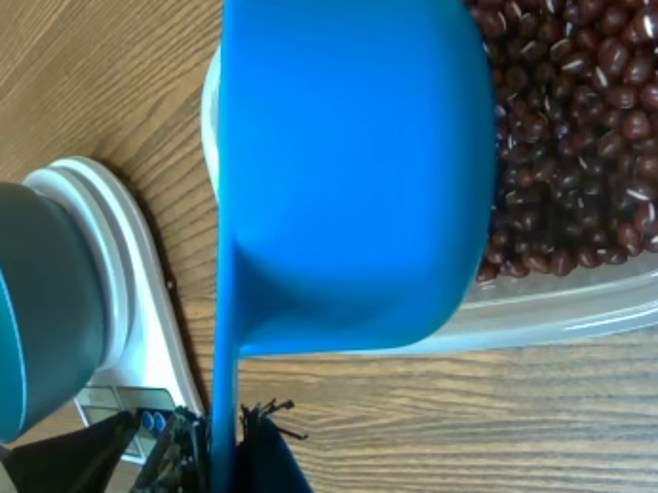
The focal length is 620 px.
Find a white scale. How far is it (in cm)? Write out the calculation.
Position in the image: (143, 377)
Opposite edges: (68, 159), (139, 408)
Apparent size = sqrt((139 - 68)**2 + (408 - 159)**2) = 259 px
Physical size ~ 17.0 cm
Depth = focal length * physical size / apparent size = 620 * 17.0 / 259 = 40.7 cm
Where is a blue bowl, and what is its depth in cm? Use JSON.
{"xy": [12, 292], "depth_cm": 31.6}
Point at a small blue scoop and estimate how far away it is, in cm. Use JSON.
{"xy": [388, 200], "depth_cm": 8.9}
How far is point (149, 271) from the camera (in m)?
0.374
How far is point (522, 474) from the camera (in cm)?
23.9
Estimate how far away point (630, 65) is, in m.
0.145
